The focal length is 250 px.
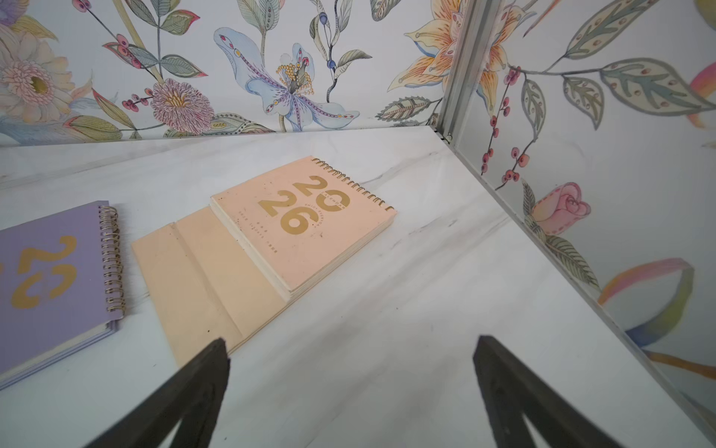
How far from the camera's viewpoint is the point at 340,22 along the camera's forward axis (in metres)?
0.368

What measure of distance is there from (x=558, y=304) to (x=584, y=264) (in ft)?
0.404

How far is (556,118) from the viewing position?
319 millimetres

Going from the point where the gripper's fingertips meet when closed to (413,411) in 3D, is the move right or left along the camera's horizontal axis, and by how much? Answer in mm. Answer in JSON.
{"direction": "right", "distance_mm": 40}

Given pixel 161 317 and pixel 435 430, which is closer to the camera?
pixel 435 430

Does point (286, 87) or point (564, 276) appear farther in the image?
point (286, 87)

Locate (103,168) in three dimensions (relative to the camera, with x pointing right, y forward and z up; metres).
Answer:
(-0.338, 0.341, 0.059)

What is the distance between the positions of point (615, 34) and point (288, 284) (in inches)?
15.40

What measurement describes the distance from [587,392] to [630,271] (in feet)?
0.519

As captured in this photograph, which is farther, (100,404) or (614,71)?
(614,71)

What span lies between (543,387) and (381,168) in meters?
0.319

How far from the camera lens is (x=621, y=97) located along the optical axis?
25.1 centimetres

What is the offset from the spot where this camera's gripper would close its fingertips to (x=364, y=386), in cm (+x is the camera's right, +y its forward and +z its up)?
(0.9, 7.2, -5.6)

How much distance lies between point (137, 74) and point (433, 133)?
1.575ft

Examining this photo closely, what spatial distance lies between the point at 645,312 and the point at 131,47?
2.203ft

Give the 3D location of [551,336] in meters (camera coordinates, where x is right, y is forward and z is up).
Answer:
(0.158, 0.196, -0.088)

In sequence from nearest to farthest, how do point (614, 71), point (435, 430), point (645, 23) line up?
point (435, 430) < point (645, 23) < point (614, 71)

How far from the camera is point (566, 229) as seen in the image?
31.2 centimetres

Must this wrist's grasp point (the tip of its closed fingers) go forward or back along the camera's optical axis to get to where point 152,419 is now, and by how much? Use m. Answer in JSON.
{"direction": "back", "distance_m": 0.034}

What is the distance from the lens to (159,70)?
1.210ft

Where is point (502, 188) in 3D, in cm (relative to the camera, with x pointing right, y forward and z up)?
(25.1, 41.0, 4.1)

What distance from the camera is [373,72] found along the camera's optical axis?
0.417 metres

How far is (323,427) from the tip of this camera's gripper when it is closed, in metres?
0.090

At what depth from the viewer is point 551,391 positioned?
68mm

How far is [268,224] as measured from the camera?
9.98 inches

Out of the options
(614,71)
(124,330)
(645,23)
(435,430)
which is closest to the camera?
(435,430)

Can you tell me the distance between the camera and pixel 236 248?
0.820 feet
